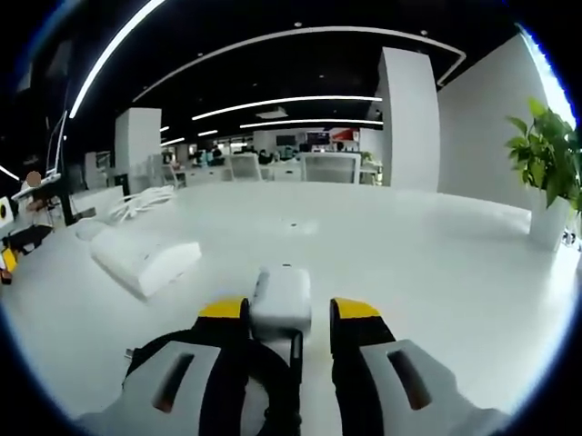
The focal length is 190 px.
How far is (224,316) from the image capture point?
0.081 meters

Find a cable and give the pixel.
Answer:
(140, 207)

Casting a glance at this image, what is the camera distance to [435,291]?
0.146 m

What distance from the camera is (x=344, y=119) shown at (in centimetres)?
451.2

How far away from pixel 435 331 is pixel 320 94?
4.854 meters

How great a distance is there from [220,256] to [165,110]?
223.03 inches

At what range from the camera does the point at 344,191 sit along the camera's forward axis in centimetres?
69.1

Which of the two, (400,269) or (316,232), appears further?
(316,232)

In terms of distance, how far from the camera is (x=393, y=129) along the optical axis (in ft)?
6.600

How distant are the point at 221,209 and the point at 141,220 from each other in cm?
21.2

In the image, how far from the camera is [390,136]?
213.2 cm

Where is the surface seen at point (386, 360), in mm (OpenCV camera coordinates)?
(35, 52, 48)

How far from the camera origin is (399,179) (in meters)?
2.200

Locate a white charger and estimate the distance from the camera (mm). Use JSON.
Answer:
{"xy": [282, 292], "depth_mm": 109}

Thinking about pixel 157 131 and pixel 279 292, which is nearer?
pixel 279 292

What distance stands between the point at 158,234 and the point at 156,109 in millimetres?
5251

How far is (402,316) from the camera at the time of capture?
12.5 centimetres

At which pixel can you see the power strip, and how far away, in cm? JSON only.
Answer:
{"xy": [145, 257], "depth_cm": 15.3}

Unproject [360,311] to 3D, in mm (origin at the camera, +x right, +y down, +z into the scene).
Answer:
(37, 49, 88)

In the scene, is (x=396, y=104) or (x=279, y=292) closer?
(x=279, y=292)
